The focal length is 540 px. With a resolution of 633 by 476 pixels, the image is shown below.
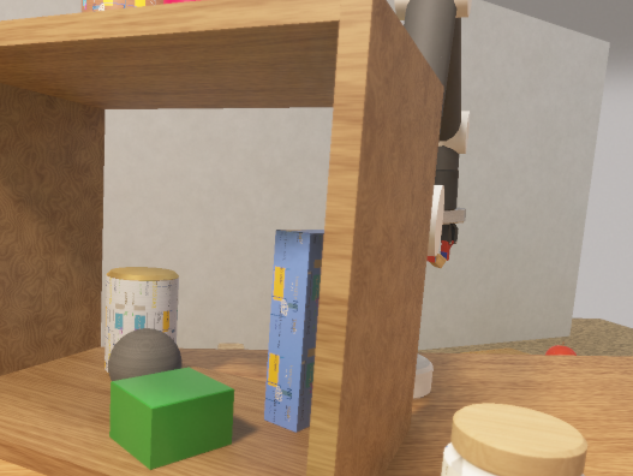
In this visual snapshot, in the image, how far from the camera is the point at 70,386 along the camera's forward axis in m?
0.509

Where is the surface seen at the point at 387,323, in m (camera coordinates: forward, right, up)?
(0.379, 0.050, -0.061)

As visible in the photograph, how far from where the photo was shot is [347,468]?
31.7cm

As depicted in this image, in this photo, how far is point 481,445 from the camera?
23.2 centimetres

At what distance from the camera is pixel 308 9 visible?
11.43 inches

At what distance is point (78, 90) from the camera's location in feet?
1.718

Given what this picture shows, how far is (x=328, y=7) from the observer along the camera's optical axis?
28.6 cm

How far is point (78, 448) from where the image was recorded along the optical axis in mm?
385

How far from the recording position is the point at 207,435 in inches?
15.55

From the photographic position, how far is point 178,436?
37.7cm
